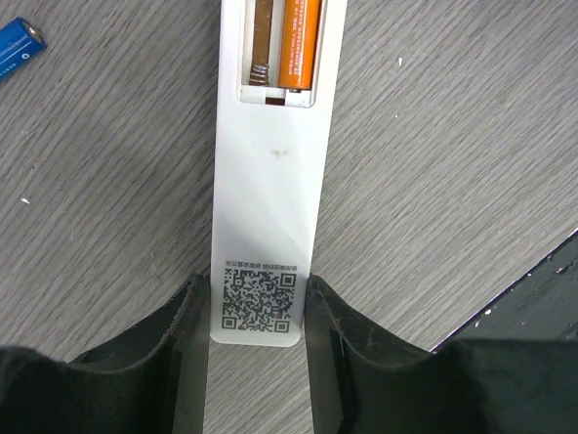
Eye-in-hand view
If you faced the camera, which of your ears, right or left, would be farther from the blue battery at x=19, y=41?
Left.

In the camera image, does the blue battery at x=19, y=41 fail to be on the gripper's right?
Yes.

